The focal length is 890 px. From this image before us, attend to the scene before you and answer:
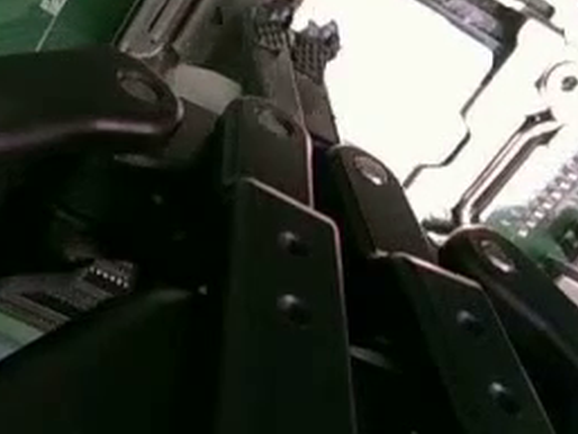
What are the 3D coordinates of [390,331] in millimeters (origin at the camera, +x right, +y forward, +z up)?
(11, 101, -12)

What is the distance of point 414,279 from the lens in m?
0.10

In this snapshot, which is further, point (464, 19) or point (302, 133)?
point (464, 19)

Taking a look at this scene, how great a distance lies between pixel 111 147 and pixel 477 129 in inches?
3.55

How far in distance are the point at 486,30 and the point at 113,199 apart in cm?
8.7

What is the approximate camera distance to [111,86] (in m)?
0.11

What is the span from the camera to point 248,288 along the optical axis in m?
0.09

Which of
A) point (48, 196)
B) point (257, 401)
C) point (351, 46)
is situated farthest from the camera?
point (351, 46)

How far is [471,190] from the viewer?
185 millimetres

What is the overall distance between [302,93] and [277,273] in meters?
0.06

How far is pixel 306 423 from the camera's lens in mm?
74

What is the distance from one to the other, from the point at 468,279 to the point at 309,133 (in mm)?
32

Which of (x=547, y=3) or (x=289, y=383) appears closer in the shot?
(x=289, y=383)

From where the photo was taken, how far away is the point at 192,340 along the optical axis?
8.7 centimetres

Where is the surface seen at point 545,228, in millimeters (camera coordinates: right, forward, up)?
(54, 198, -2)

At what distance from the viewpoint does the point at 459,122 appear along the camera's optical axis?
173 mm

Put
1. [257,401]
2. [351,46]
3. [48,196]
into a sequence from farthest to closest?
[351,46] > [48,196] > [257,401]

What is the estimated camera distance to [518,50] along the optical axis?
166mm

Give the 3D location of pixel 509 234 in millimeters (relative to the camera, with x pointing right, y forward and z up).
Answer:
(46, 197, -3)

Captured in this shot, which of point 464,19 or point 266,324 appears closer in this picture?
point 266,324

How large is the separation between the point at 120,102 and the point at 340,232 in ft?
0.11

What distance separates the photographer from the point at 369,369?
0.10m
